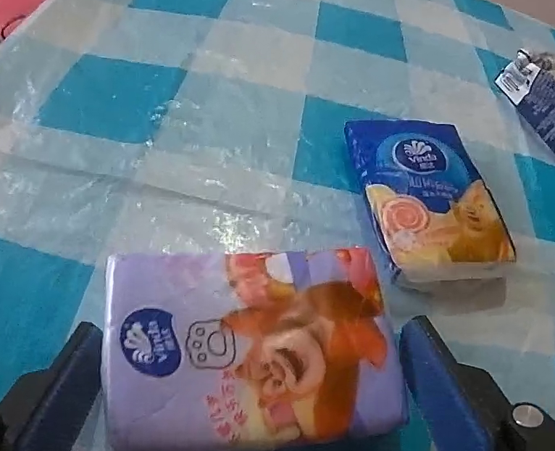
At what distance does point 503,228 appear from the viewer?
0.514ft

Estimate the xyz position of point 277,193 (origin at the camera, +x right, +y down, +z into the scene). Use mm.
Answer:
(0, -12, 166)

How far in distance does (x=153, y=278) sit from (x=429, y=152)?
121 mm

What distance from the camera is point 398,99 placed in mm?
217

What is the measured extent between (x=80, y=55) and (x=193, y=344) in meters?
0.170

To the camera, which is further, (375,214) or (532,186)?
(532,186)

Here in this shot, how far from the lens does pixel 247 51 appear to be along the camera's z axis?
0.221 metres

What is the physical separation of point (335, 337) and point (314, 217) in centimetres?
6.4

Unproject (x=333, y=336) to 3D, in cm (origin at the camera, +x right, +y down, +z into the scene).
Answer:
(1.4, 2.7, 10.7)

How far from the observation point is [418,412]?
12.4cm

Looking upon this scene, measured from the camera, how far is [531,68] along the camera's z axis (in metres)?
0.212

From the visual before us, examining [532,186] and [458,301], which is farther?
[532,186]

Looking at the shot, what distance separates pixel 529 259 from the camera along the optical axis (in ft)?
0.555

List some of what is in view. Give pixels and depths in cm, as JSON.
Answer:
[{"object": "worktop", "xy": [230, 83], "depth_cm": 20.1}, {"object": "purple tissue pack", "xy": [251, 352], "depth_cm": 10.1}]

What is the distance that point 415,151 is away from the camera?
171mm

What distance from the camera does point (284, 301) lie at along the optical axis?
109mm

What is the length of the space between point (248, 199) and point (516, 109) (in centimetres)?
18.3

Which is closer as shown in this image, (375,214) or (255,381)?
(255,381)
